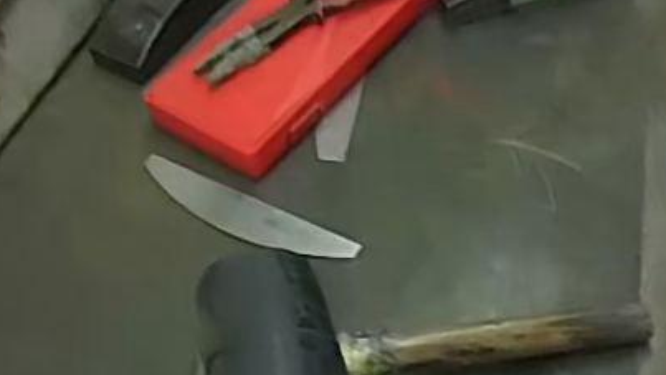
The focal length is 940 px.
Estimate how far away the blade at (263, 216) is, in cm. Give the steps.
Opposite edges: (143, 163), (356, 257)
Physical span ≈ 14.3 cm
Span in the image = √((356 - 143)² + (257 - 163)²) = 233 px
Distance from the camera = focal length · physical span / span in the image = 940 · 14.3 / 233 = 57.7 cm
